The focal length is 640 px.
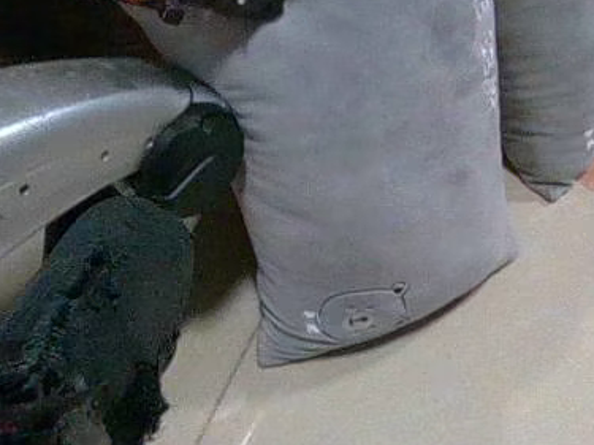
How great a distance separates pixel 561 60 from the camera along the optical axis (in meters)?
0.556

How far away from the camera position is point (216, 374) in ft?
2.026

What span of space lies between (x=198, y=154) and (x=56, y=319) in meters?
0.373

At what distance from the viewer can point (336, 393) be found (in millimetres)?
598

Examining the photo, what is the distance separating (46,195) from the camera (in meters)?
0.363

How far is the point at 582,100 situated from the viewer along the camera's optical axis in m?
0.602

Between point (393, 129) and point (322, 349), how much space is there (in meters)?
0.243

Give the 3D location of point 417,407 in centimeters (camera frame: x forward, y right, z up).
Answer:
(58.6, 10.9, -16.6)

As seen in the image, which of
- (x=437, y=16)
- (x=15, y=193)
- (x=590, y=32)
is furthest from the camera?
(x=590, y=32)

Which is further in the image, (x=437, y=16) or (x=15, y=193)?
(x=437, y=16)

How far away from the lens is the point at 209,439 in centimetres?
59.3

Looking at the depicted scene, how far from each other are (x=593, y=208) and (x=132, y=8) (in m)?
0.506

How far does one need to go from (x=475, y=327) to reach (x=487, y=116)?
21.0 centimetres

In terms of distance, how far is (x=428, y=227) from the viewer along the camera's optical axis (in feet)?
1.778

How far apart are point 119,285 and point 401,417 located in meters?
0.541

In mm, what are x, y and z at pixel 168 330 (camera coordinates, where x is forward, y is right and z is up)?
(90, -17, -14)

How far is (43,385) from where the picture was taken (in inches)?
2.62

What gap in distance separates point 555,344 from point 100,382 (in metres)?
0.598

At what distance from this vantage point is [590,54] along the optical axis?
0.568 m

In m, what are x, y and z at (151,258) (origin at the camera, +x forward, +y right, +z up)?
(0.092, -0.020, -0.005)

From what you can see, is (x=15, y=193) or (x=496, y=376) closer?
(x=15, y=193)

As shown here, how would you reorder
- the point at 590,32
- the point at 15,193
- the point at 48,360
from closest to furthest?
the point at 48,360 → the point at 15,193 → the point at 590,32

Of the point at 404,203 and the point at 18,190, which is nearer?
the point at 18,190
